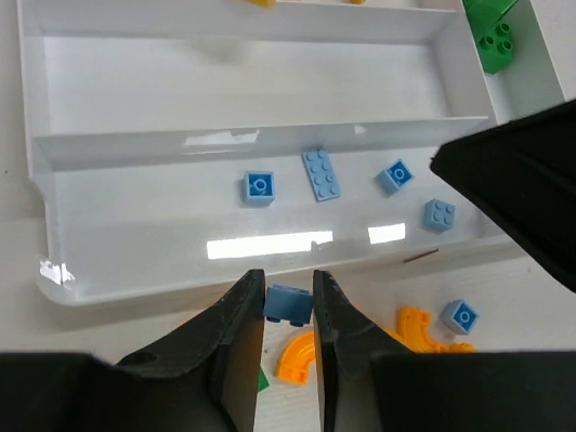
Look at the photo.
**Question:** Distance from camera to the spot at pixel (535, 118): does it exceed 7.2 centimetres? Yes or no?
**Answer:** Yes

**Question:** Would the spot at pixel (173, 164) be more than 17 centimetres from the camera in this shot? Yes or no?
**Answer:** Yes

**Question:** Please determine whether the spot at pixel (430, 220) is closer to the camera than the spot at pixel (91, 327). Yes or no?
**Answer:** No

**Question:** What distance separates the spot at pixel (393, 237) from the camera in centimeters? Don't use digits.
**Answer:** Twenty-six centimetres

